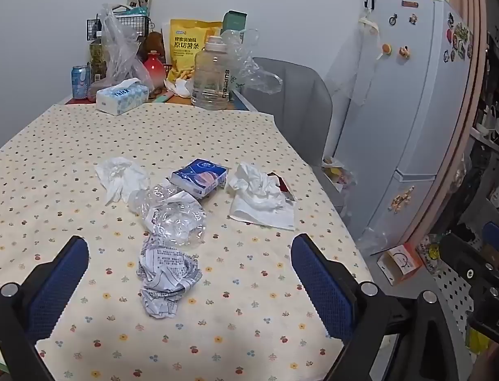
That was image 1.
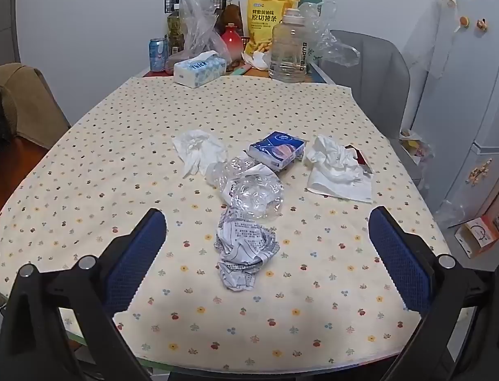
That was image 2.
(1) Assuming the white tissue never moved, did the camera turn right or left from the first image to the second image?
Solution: Left
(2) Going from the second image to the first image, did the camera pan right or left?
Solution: Right
